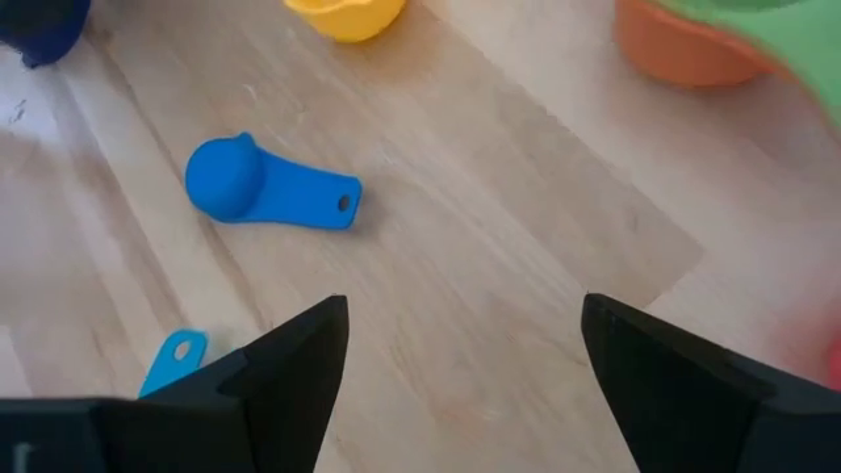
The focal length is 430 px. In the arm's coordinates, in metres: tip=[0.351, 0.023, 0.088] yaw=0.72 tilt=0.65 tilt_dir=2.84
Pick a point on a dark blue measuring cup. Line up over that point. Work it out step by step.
Dark blue measuring cup: pixel (42, 24)
Spot straight below the gripper: (521, 314)
Error right in the image ≈ -0.283 m
Error up in the image ≈ 0.181 m
Image right, in the arm's axes = (cos(yaw), sin(yaw)) = (cos(0.72), sin(0.72)) = (0.752, 0.659)
Image up, in the arm's axes = (-sin(yaw), cos(yaw)) = (-0.659, 0.752)
Move = error right * image right + error up * image up = -0.283 * (0.752, 0.659) + 0.181 * (-0.659, 0.752) = (-0.332, -0.050) m
New position = tip + move = (0.351, 0.023) + (-0.332, -0.050) = (0.019, -0.027) m
Length of the move = sqrt((-0.332)^2 + (-0.050)^2) = 0.336 m
Lined up before the move (within 0.02 m)? 0.336 >= 0.02, so no
